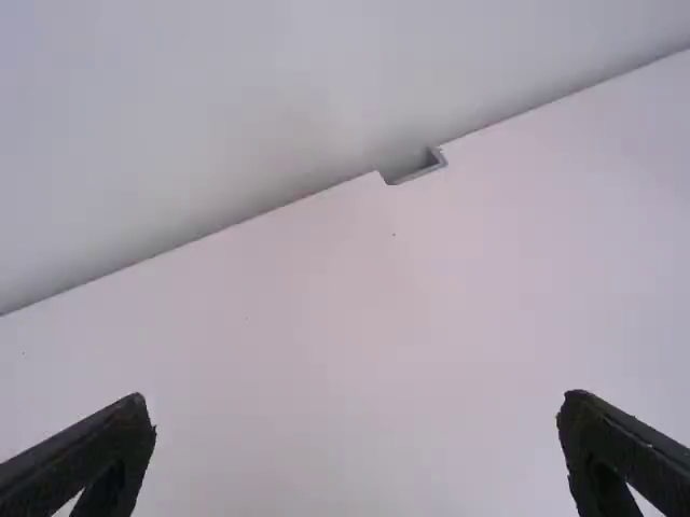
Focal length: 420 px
### What's the z-distance of the point at (544, 443) from the camera (centimeters)? A rough figure will do.
About 26 cm.

### Work out which of the point at (368, 241) and the point at (402, 397) is closer to the camera.
The point at (402, 397).

### If I'm looking through this camera, how far away is the point at (250, 341) (centimeters)? A rough figure will do.
About 34 cm.

### If I'm looking through this camera, how far away is the point at (385, 192) (centimeters)? A rough figure will do.
About 42 cm.

### Say the depth of the point at (42, 159). Measure in centimeters. A rough figure will do.
About 34 cm.

### The point at (371, 210) — depth (centimeters)? A rough figure will do.
About 40 cm.

### What's the as-the-crow-flies distance from the point at (42, 159) to the point at (544, 443) (centimeters)? A rough figure will do.
About 43 cm.

